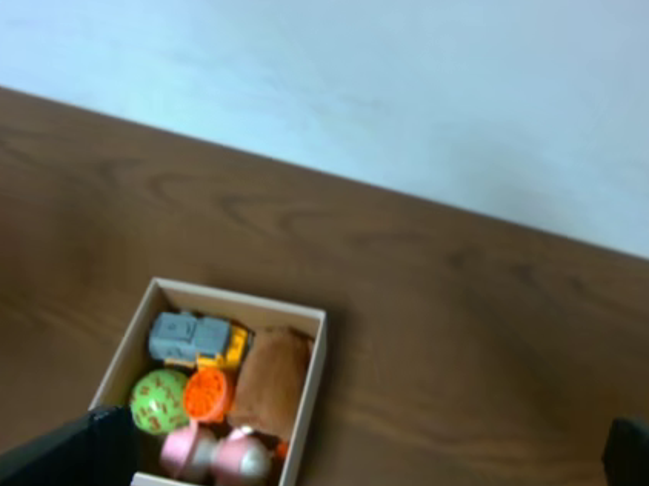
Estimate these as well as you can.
What is the longest dimension of the plush at (276, 362)? In millimetres, please. Roughly is fine.

104 mm

Jaw opening for the plush at (276, 362)? In millimetres, please. Roughly is fine.

65 mm

Find the distance between the plush at (276, 362) and the camera. In millimetres, please. Roughly is fine.

498 mm

